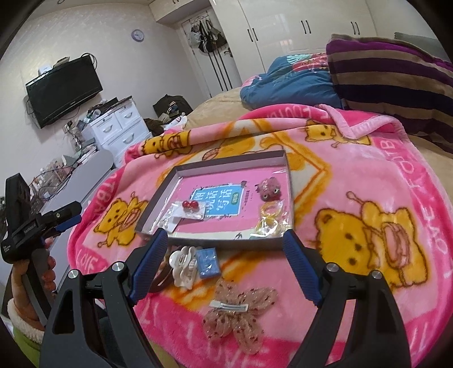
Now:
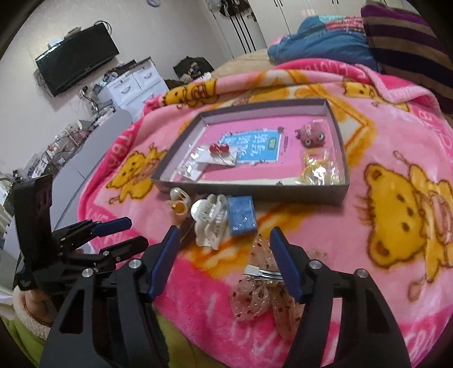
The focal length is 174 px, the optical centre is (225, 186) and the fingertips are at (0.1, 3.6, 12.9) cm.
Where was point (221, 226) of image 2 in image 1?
[193, 271]
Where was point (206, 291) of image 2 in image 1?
[185, 321]
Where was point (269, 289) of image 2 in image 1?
[230, 317]
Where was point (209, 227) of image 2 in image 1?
[183, 272]
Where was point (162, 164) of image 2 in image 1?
[143, 217]
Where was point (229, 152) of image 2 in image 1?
[199, 208]
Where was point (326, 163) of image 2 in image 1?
[279, 215]
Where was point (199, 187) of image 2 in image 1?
[175, 240]
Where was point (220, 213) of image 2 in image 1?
[192, 260]
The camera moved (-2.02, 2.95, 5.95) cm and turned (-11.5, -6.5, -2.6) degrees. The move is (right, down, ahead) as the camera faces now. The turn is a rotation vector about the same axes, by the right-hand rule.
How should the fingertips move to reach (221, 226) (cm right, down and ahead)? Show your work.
In image 1: (193, 271)
Lens distortion: too large to triangulate
Estimated depth ≈ 20.4 cm
Right of the camera = (x − centre x) × depth / focal length = (221 − 225) × 20.4 / 174 = -0.5 cm
Down from the camera = (y − centre y) × depth / focal length = (226 − 186) × 20.4 / 174 = 4.7 cm
Offset = (right, down, depth) − fingertips = (-0.5, 4.7, 20.4) − (0.1, 3.6, 12.9) = (-0.6, 1.1, 7.5) cm
Would the fingertips close on that exact spot? no
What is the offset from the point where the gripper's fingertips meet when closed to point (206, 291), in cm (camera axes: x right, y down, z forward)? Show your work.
In image 1: (185, 321)
Lens distortion: too large to triangulate
Estimated depth ≈ 17.3 cm
Right of the camera ≈ -2.2 cm
Down from the camera ≈ 12.1 cm
Offset = (right, down, depth) − fingertips = (-2.2, 12.1, 17.3) − (0.1, 3.6, 12.9) = (-2.3, 8.5, 4.4) cm
Would the fingertips close on that exact spot? no
